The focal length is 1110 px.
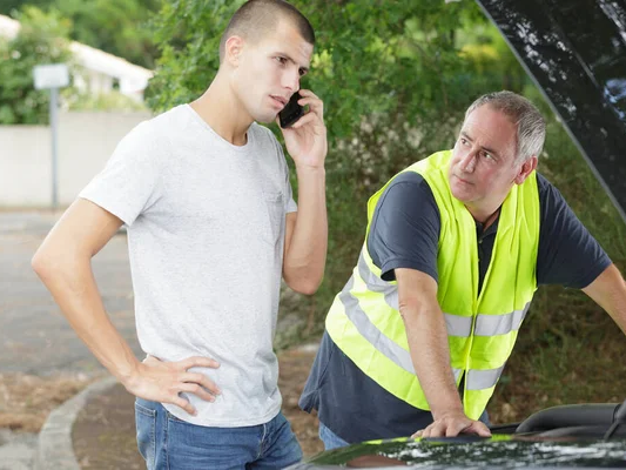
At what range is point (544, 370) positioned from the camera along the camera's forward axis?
6642 millimetres

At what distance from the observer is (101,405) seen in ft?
25.3

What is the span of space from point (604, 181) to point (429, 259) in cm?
109

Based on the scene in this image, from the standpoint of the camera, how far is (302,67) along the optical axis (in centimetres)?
293

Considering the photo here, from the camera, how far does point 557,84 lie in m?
2.00

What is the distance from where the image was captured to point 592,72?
1997 mm

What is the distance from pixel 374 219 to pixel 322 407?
0.64m

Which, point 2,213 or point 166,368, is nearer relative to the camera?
point 166,368

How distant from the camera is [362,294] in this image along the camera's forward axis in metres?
3.36

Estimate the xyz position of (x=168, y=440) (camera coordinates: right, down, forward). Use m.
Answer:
(-0.38, 0.53, 2.88)

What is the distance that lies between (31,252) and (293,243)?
1452 cm

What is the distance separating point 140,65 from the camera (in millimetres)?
42279

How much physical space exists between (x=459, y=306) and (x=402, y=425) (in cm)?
40

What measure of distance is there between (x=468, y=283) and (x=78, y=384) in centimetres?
577

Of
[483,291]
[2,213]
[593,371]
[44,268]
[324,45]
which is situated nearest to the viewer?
[44,268]

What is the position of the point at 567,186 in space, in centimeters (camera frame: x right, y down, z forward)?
(154, -29, 664)

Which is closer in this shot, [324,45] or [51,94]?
[324,45]

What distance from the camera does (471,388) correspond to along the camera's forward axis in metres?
3.35

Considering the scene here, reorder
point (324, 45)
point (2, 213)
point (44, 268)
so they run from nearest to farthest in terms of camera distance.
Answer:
point (44, 268), point (324, 45), point (2, 213)

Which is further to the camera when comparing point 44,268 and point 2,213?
point 2,213

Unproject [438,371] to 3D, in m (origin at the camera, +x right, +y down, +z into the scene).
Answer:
(0.32, 0.35, 2.83)

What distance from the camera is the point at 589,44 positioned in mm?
2007

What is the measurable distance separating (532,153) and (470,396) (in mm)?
756
